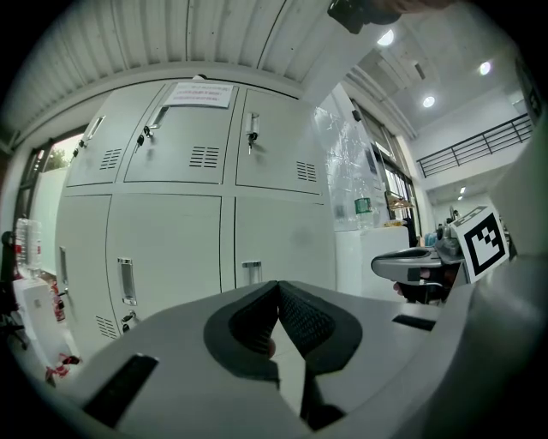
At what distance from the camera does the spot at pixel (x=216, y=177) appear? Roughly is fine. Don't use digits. twenty-eight centimetres
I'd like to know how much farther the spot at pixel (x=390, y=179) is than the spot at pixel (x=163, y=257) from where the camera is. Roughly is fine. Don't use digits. two hundred seven centimetres
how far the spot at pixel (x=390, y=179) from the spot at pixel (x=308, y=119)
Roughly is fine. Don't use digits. three hundred thirteen centimetres
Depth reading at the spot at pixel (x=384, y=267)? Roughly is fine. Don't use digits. fourteen centimetres
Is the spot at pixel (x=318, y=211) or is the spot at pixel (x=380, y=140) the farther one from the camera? the spot at pixel (x=380, y=140)
